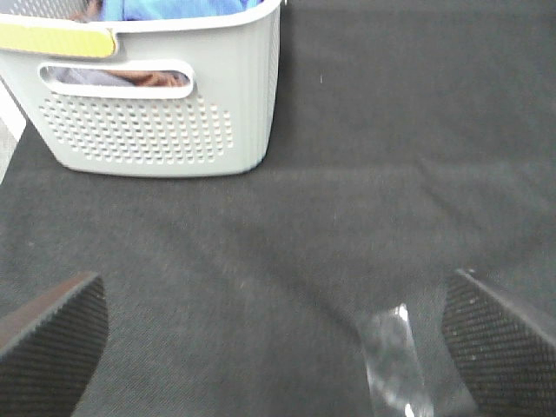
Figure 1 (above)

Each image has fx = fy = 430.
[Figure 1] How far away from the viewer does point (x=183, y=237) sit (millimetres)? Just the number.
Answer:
414
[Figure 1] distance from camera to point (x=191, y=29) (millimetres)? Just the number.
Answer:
299
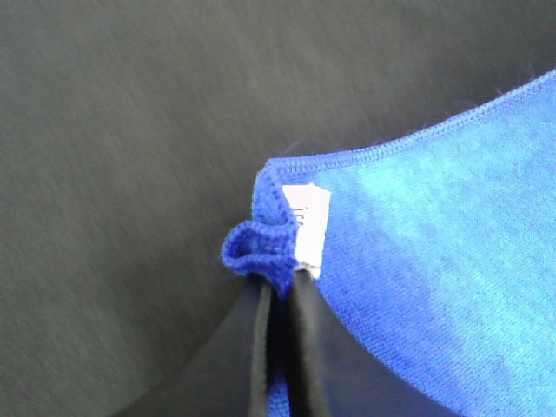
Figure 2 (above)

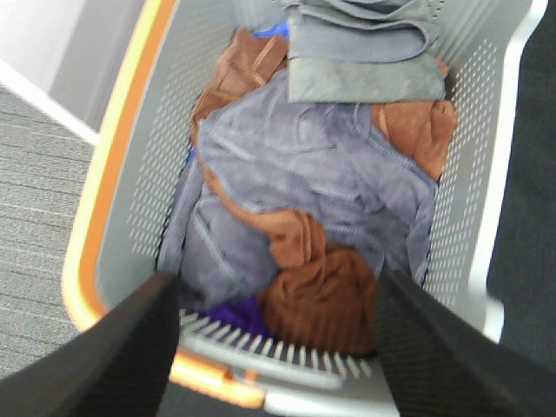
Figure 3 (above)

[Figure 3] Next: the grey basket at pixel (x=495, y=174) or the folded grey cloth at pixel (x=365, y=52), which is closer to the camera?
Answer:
grey basket
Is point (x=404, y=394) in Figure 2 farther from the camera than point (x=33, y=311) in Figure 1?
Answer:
No
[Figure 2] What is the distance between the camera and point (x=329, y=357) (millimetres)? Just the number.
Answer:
76
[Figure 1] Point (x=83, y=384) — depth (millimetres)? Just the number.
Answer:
107
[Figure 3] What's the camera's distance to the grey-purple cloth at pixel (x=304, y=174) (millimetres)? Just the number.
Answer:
420
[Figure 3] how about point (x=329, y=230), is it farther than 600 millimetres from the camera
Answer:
No
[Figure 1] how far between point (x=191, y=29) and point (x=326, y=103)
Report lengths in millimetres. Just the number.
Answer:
262
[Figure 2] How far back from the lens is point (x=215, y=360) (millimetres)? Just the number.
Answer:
75
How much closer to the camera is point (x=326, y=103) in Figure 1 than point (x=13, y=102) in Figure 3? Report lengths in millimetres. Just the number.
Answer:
793
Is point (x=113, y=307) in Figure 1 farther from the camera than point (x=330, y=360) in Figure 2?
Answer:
Yes
